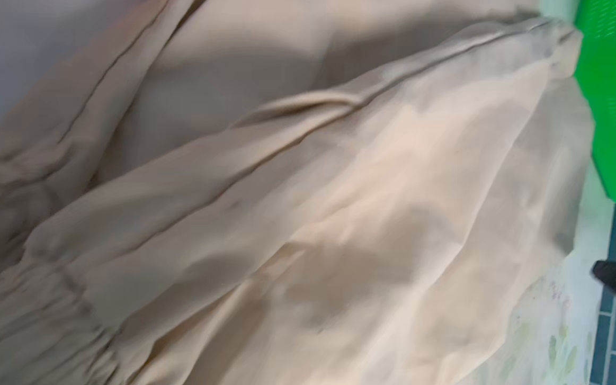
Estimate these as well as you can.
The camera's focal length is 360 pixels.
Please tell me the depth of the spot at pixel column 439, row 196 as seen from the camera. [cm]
approximately 21.3 cm

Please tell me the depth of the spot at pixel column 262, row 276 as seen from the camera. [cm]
approximately 15.7 cm

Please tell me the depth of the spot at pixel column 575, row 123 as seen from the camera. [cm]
approximately 38.0 cm

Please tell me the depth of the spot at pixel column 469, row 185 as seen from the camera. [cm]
approximately 22.9 cm

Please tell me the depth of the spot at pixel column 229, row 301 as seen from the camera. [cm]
approximately 14.3 cm

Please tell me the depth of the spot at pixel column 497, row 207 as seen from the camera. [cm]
approximately 28.3 cm

